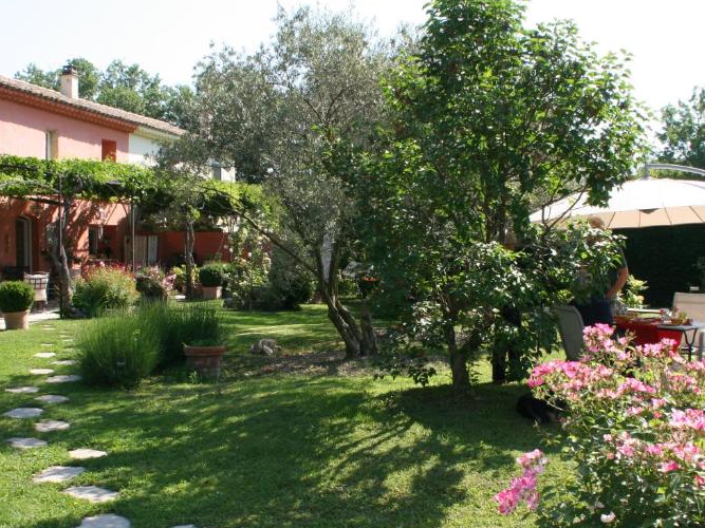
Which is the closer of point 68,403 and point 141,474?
point 141,474

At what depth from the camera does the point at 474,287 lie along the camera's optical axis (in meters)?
6.21

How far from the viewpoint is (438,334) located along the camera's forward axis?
7182 millimetres

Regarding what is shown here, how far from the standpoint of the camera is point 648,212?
10.8m

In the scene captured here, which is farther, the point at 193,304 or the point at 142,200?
the point at 142,200

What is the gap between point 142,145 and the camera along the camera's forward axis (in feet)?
83.3

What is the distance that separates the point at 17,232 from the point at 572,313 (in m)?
16.6

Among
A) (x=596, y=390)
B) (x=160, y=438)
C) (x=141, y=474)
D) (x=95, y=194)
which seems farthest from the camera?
(x=95, y=194)

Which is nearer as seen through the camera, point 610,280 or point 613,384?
point 613,384

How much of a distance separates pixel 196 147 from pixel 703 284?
12.8m

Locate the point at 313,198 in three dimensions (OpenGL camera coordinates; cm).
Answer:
(-46, 78, -888)

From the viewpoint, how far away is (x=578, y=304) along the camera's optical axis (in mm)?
7199

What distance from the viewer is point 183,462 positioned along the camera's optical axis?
5.71 m

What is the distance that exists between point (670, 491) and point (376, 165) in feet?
16.1

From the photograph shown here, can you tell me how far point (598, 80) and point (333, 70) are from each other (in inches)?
137

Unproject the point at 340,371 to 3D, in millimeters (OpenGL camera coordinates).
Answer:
(-146, -1369, -9500)

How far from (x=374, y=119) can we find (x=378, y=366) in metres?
3.01

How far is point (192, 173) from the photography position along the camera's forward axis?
10.1m

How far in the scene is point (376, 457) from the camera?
573 centimetres

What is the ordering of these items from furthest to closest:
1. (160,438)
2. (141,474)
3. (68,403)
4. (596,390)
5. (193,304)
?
(193,304) → (68,403) → (160,438) → (141,474) → (596,390)

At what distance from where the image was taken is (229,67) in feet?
31.3

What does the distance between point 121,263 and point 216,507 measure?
59.1 feet

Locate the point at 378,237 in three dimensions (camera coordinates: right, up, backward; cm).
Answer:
(25, 25, -690)
